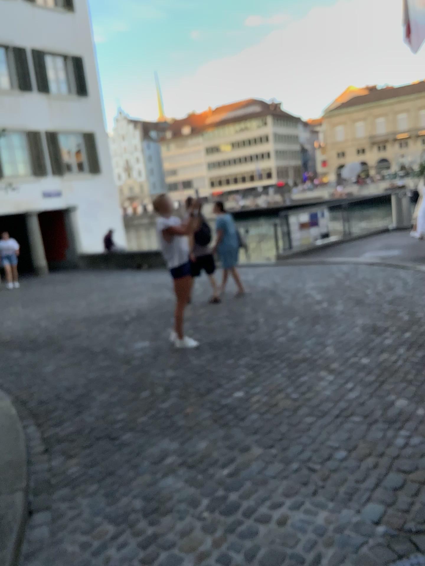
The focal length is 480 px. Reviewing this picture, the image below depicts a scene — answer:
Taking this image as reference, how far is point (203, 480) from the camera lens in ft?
8.60

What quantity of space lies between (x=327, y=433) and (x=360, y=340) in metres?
2.01

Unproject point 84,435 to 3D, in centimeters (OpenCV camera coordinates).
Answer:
(-91, 113, 341)

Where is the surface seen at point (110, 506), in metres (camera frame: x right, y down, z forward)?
(-0.52, 1.19, 2.49)

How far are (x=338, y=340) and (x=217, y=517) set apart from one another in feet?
9.67

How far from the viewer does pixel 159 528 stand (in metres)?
2.25

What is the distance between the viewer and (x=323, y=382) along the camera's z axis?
3842 millimetres

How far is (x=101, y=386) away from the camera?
4371mm

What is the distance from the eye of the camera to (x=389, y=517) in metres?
2.14

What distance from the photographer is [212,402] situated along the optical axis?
370 centimetres

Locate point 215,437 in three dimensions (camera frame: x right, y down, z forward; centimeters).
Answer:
(2, 104, 311)

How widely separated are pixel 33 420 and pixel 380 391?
270cm

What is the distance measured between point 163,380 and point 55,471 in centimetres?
152

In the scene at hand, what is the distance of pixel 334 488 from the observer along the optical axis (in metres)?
2.40

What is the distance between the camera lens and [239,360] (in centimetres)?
467

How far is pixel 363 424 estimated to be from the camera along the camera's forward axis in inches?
121
